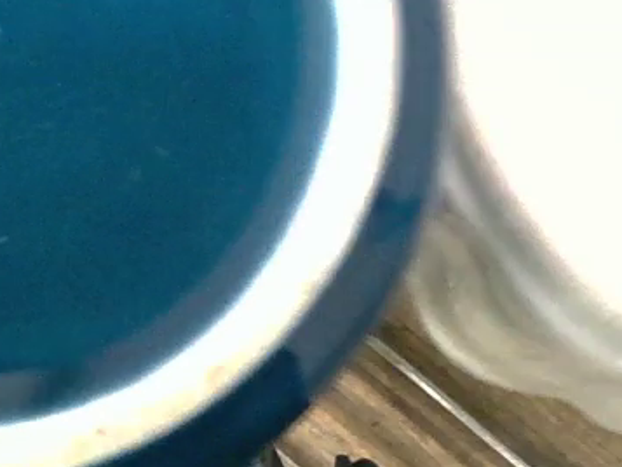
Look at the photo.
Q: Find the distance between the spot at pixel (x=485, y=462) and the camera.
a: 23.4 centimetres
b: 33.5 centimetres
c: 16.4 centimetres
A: c
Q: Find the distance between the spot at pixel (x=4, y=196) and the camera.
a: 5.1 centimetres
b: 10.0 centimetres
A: a
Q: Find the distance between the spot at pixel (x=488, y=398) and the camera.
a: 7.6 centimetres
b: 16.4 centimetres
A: b
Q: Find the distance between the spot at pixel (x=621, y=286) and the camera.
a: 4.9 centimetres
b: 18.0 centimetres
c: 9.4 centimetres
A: c
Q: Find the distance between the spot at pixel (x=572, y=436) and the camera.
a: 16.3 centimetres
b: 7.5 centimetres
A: a
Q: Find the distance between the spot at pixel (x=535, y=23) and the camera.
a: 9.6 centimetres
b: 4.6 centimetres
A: a
